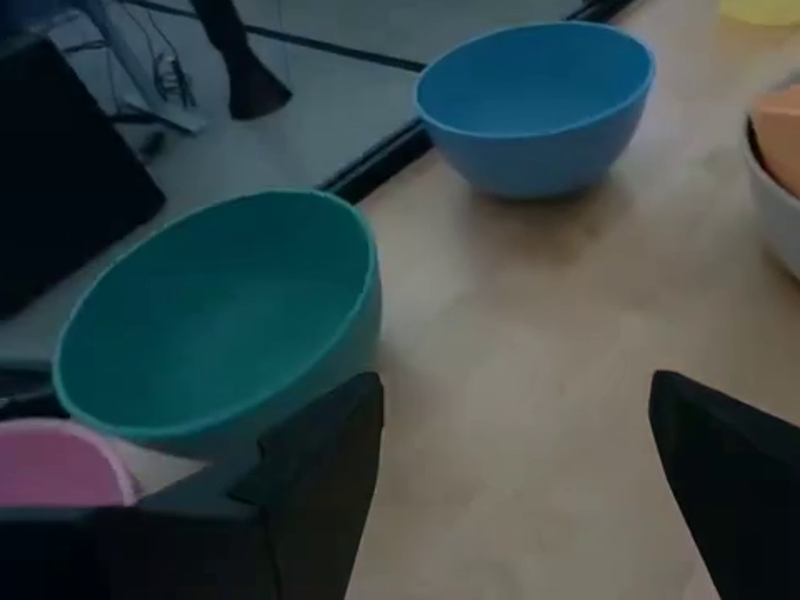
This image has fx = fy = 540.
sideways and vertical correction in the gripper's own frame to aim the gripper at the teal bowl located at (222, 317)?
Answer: 16.5cm to the left; 6.3cm down
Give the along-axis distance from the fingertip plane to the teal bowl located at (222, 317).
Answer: 20.9cm
